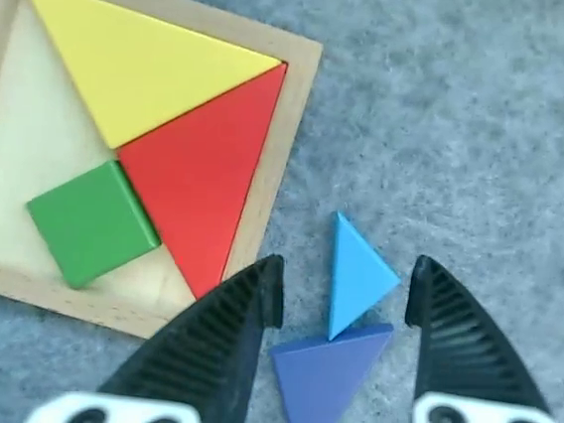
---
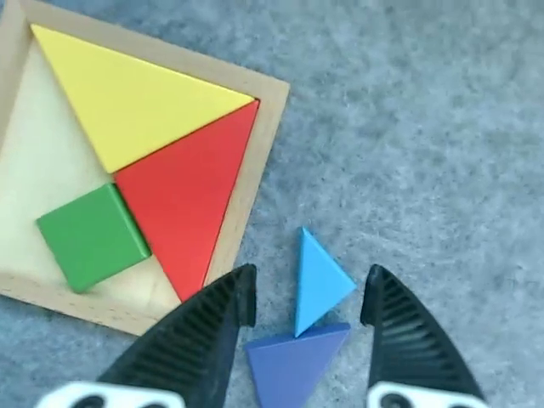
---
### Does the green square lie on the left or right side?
left

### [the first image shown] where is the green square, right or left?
left

